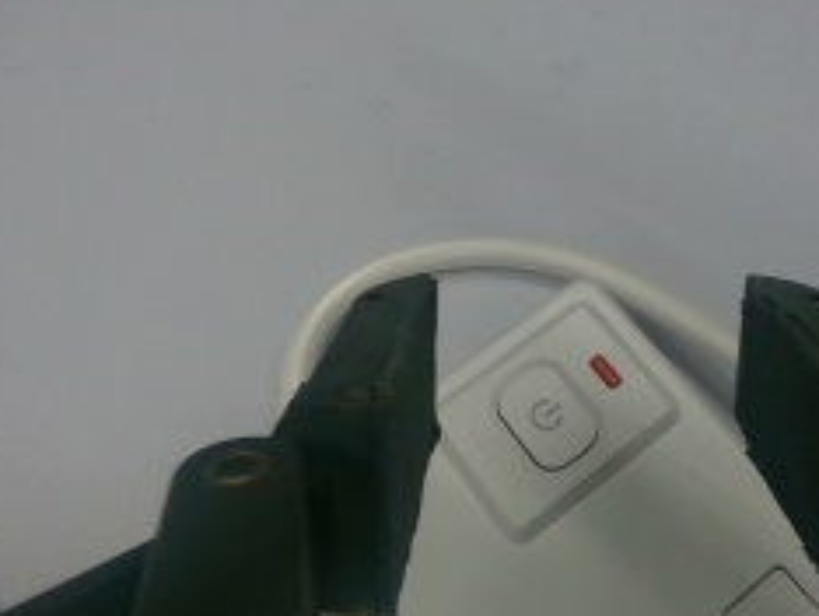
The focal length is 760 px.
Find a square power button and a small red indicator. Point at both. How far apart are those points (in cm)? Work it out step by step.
Square power button: pixel (544, 411), depth: about 13.6 cm
Small red indicator: pixel (600, 365), depth: about 13.9 cm
Gap across the image: about 1.3 cm
Depth gap = 13.9 - 13.6 = 0.3 cm
Distance = sqrt(gap across the image^2 + depth gap^2) = sqrt(1.3^2 + 0.3^2) = 1.3 cm
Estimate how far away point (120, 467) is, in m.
0.162
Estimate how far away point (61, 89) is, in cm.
20.6
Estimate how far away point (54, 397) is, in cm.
17.0
